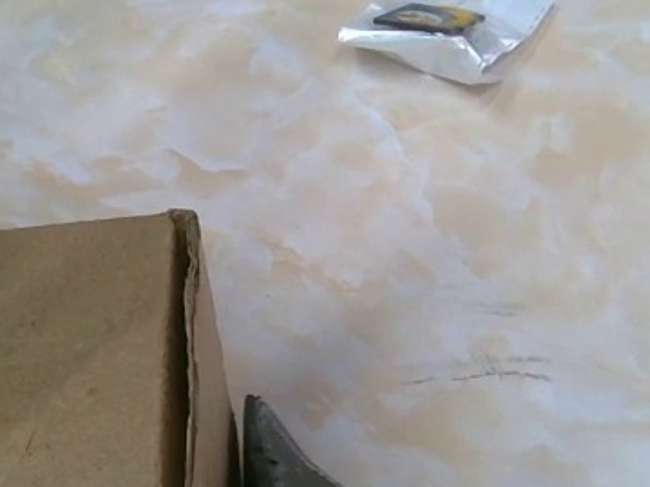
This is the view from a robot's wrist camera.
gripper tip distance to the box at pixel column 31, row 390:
0.065 meters
